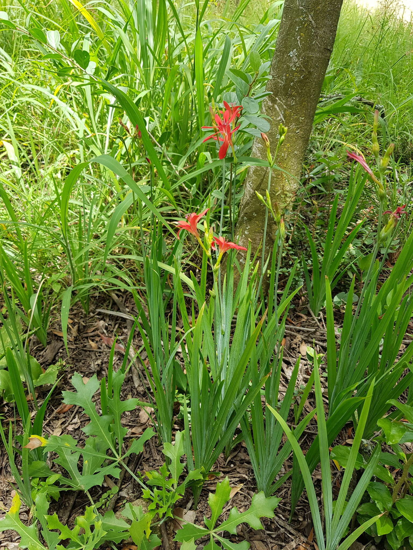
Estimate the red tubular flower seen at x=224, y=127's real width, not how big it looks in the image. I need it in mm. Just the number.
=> 52
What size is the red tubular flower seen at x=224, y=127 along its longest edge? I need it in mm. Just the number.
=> 82
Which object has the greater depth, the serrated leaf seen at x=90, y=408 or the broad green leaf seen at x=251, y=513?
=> serrated leaf
